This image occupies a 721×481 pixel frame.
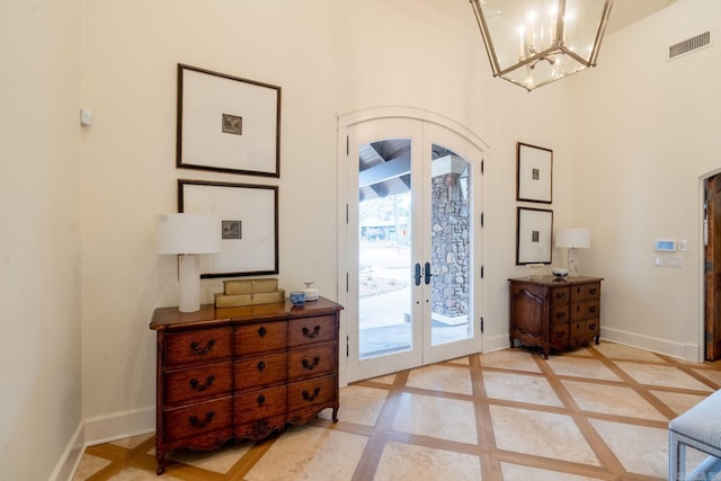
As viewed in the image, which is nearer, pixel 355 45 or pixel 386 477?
pixel 386 477

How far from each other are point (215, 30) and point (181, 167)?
3.82 ft

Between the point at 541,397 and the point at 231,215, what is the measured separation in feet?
10.4

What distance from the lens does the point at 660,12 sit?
421cm

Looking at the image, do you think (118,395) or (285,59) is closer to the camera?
(118,395)

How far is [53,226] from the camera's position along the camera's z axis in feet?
6.01

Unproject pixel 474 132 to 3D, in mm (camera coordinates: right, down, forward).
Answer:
(1410, -1334, 4109)

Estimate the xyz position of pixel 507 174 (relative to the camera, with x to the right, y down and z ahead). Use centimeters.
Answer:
(194, -88, 441)

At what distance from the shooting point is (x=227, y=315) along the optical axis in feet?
7.34

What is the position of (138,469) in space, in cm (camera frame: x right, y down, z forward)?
(-140, 143, 209)

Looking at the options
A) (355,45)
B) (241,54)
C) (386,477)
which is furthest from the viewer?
(355,45)

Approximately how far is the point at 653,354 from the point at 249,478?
4.90 meters

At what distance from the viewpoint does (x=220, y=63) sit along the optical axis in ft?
8.93

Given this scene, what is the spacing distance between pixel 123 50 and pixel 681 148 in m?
5.88

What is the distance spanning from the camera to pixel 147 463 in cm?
214

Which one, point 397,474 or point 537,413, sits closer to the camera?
point 397,474

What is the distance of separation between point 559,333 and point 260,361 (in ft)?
11.9

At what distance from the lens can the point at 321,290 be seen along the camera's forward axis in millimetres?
3166

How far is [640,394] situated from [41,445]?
442cm

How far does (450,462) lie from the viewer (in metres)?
2.14

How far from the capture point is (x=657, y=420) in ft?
8.58

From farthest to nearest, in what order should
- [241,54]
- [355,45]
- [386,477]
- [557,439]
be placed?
1. [355,45]
2. [241,54]
3. [557,439]
4. [386,477]

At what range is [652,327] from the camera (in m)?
4.34
